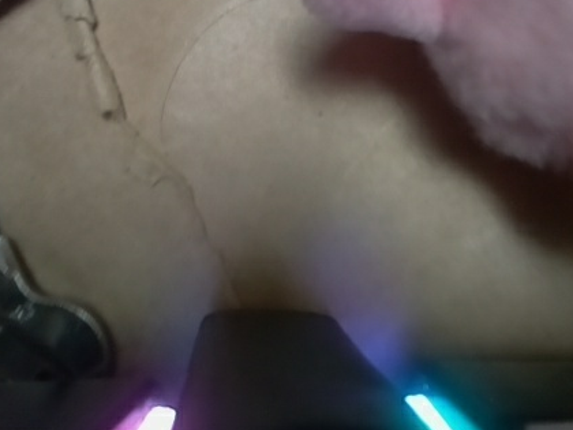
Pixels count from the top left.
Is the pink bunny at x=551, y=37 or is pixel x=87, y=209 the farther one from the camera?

The farther one is pixel x=87, y=209.

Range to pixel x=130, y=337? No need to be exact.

Roughly 3 in from the viewpoint.

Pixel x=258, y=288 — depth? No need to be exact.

3 in from the camera.

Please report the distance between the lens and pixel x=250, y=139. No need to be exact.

It's about 3 in away.

